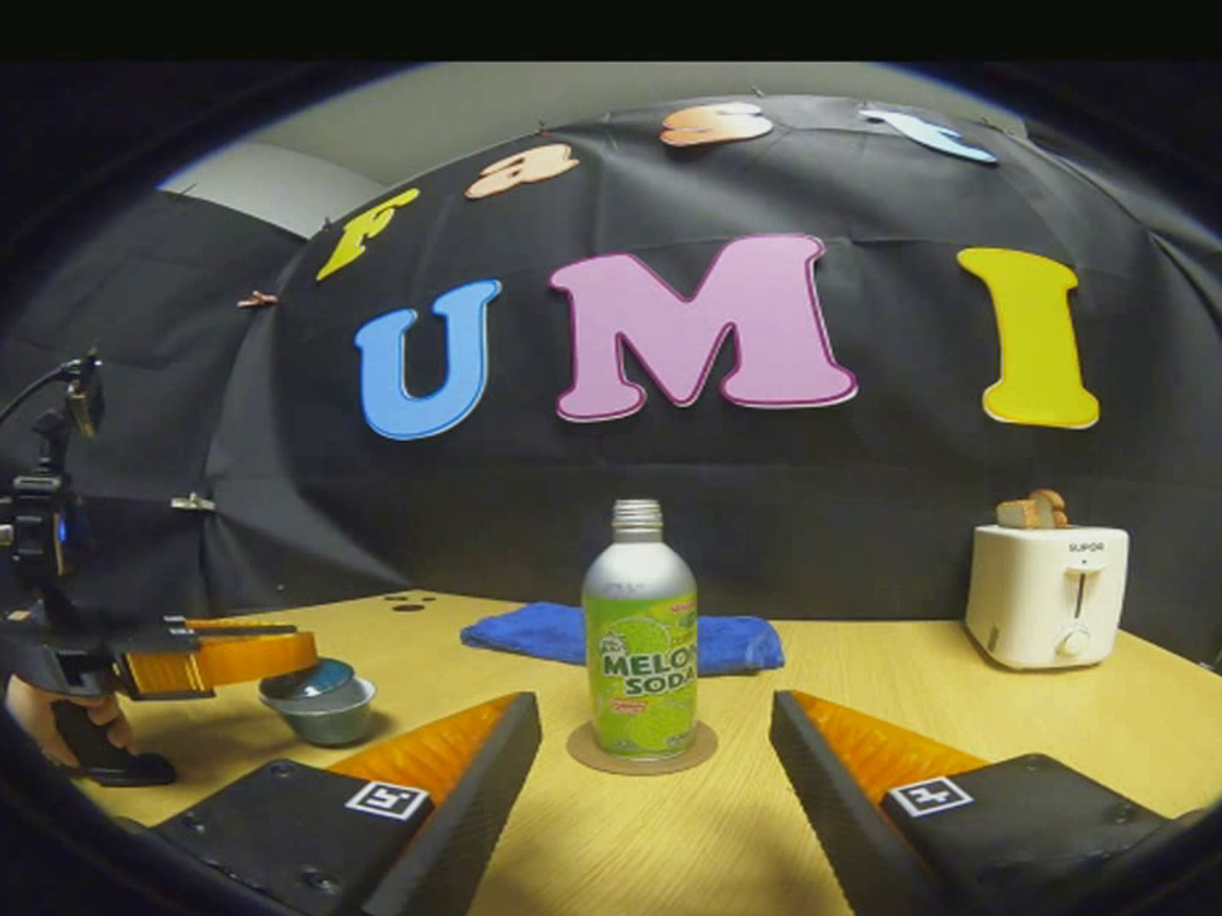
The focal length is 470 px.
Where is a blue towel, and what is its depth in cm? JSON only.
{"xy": [569, 633], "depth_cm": 51.5}
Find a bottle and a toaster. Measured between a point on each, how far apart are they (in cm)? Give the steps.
Bottle: pixel (640, 650), depth ≈ 25.9 cm
Toaster: pixel (1047, 591), depth ≈ 31.5 cm
Difference in the image plane ≈ 36.1 cm
Depth difference = 31.5 − 25.9 = 5.6 cm
Straight-line distance = √(difference in the image plane² + depth difference²) = √(36.1² + 5.6²) = 36.5 cm
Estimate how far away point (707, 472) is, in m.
0.581
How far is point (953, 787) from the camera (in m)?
0.073
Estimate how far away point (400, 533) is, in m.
0.740
